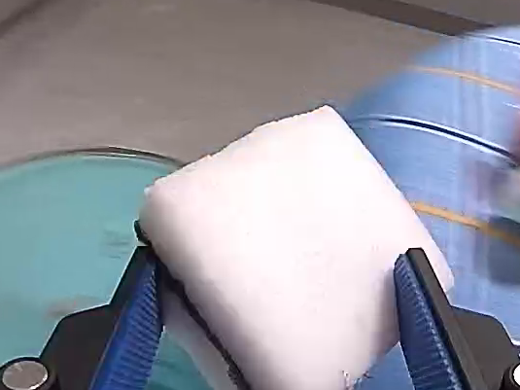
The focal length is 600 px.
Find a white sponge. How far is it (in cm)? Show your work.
Location: (284, 232)
Opposite edges: (206, 157), (366, 371)
Span in the image = sqrt((366 - 206)^2 + (371 - 157)^2) = 267 px
Real span: about 5.2 cm
Depth = focal length * real span / span in the image = 600 * 5.2 / 267 = 11.7 cm
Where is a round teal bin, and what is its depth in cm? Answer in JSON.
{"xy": [35, 241], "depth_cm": 35.4}
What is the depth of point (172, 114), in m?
1.399
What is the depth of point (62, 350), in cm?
8.4
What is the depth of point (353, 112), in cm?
42.0
